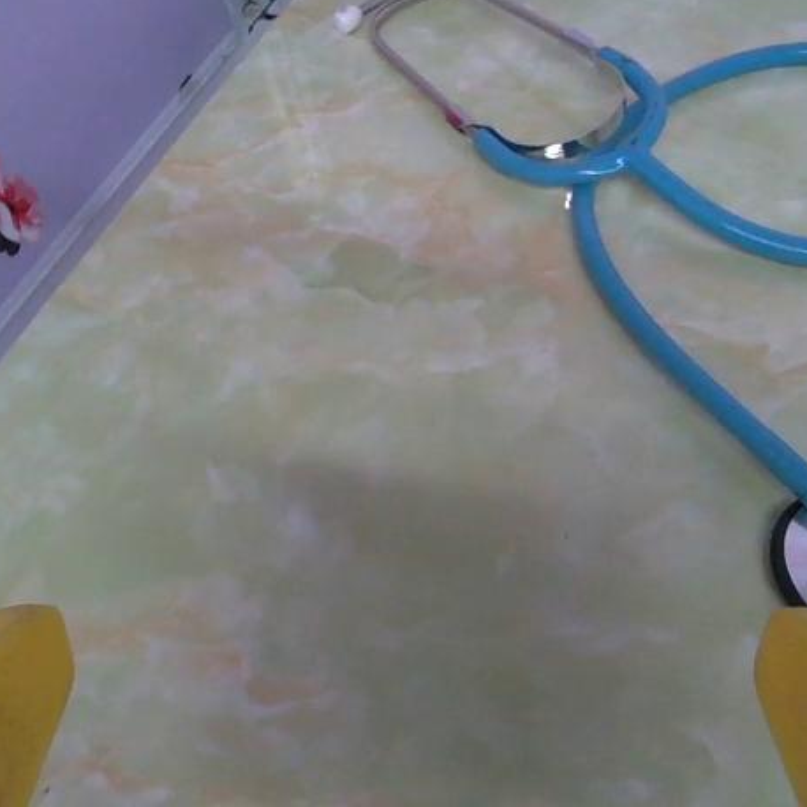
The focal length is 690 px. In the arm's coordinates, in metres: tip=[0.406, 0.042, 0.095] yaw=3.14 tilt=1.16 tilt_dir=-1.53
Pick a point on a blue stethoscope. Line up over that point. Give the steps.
Blue stethoscope: at (633, 134)
Going straight down, the gripper lands at: (448, 721)
Gap right in the image: about 0.073 m
Gap up in the image: about 0.188 m
Image right, in the arm's axes = (cos(yaw), sin(yaw)) = (cos(3.14), sin(3.14)) = (-1.000, 0.002)
Image up, in the arm's axes = (-sin(yaw), cos(yaw)) = (-0.002, -1.000)
Move = gap right * image right + gap up * image up = 0.073 * (-1.000, 0.002) + 0.188 * (-0.002, -1.000) = (-0.073, -0.188) m
New position = tip + move = (0.406, 0.042) + (-0.073, -0.188) = (0.333, -0.146) m
Length of the move = sqrt((-0.073)^2 + (-0.188)^2) = 0.202 m
Lined up to begin with (within 0.02 m)? 0.202 >= 0.02, so no
